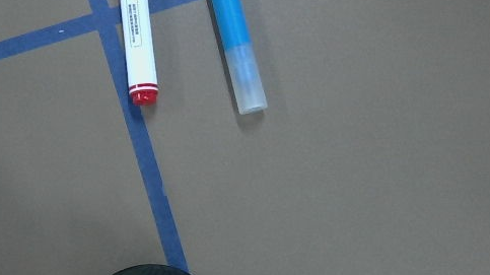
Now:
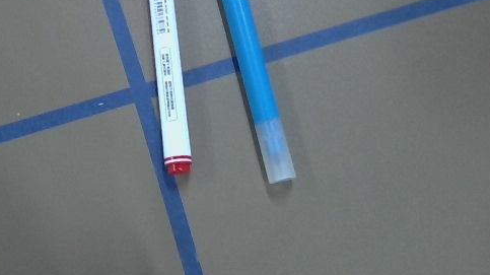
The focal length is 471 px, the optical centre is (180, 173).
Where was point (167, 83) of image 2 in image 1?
[131, 6]
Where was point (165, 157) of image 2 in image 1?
[130, 86]
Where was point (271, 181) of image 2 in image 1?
[241, 111]
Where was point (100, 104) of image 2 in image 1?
[61, 31]
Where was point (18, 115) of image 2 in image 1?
out of view
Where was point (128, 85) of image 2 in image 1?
[90, 11]
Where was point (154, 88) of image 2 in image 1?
[118, 14]
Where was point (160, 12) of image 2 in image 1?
out of view
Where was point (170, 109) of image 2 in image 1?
[135, 34]
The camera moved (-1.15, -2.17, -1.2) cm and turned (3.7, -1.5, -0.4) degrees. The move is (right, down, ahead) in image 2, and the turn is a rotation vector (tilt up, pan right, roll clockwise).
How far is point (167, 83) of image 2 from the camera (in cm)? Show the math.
Same point in image 1: (131, 6)
Lens distortion: small
Without the rotation = (131, 6) rotated by (-3.7, 1.5, 0.4) degrees = (145, 40)
Shift in y = 40 - 83 = -43 px
Pixels from centre = 40 - 173 = -133 px
Depth = (focal length · move down - pixels from centre · move ahead) / shift = (471 · (-2.17) - (-133) · (-1.2)) / (-43) = (-1022.07 - 159.6) / (-43) = -1181.67 / (-43) = 27.5 cm
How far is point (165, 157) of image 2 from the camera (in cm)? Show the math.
Same point in image 1: (130, 86)
Lens distortion: small
Without the rotation = (130, 86) rotated by (-3.7, 1.5, 0.4) degrees = (143, 117)
Shift in y = 117 - 157 = -40 px
Pixels from centre = 117 - 173 = -56 px
Depth = (focal length · move down - pixels from centre · move ahead) / shift = (471 · (-2.17) - (-56) · (-1.2)) / (-40) = (-1022.07 - 67.2) / (-40) = -1089.27 / (-40) = 27.2 cm
